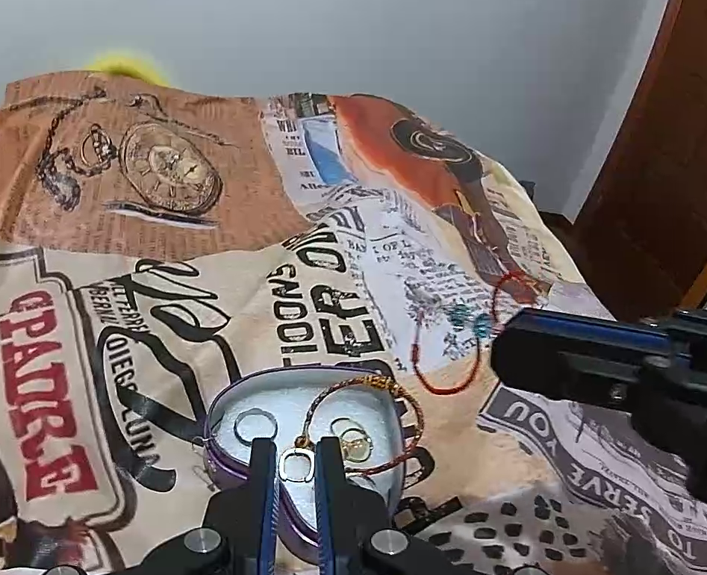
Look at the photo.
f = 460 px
Taking depth into account, the purple heart-shaped tin seen at x=222, y=453 and the newspaper-print blanket seen at x=59, y=378 are 10.2 cm apart.
The newspaper-print blanket seen at x=59, y=378 appears at a camera distance of 20.4 cm.
In this photo, of the purple heart-shaped tin seen at x=222, y=453 and pixel x=512, y=7, the more distant one is pixel x=512, y=7.
Along the camera's viewing axis, pixel x=82, y=438 is 19.0 cm out.
Pixel x=208, y=199 has a depth from the camera of 50.6 cm.
